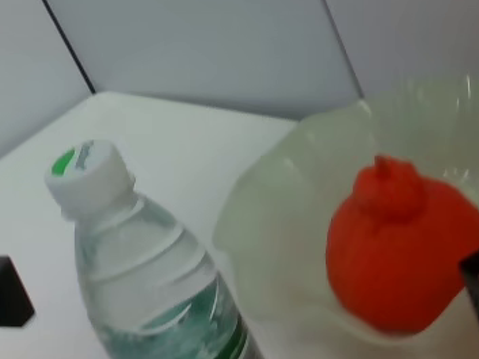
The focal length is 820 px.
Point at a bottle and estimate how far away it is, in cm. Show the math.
Pixel: (156, 302)
Opposite edges: (92, 325), (214, 261)
Size in the image = √((214 - 92)² + (325 - 261)²) = 138 px
Actual size ≈ 5.8 cm
Depth = focal length · actual size / size in the image = 820 · 5.8 / 138 = 34.5 cm
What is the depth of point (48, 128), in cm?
91.1
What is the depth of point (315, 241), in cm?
49.0
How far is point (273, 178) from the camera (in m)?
0.511
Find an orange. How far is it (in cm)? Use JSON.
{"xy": [403, 239], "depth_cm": 39.9}
